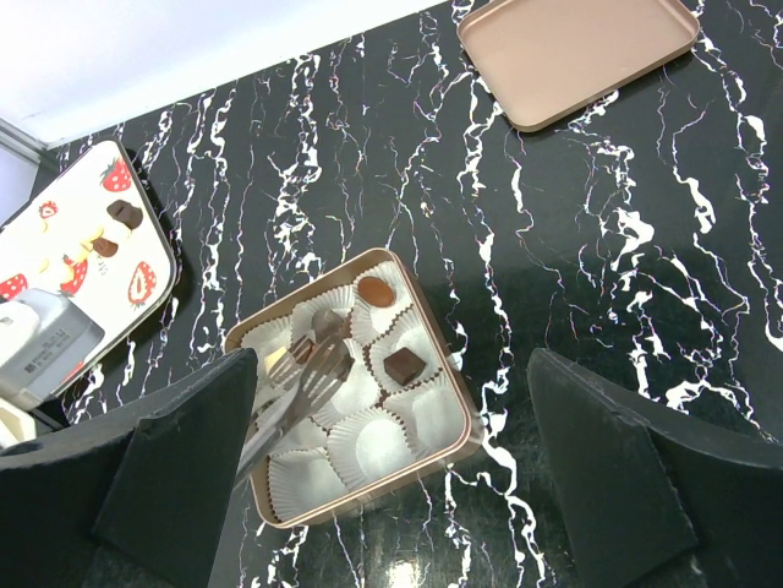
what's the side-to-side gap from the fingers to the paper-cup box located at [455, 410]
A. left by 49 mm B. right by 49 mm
B. right by 49 mm
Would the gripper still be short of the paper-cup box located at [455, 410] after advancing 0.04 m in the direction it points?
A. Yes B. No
A. Yes
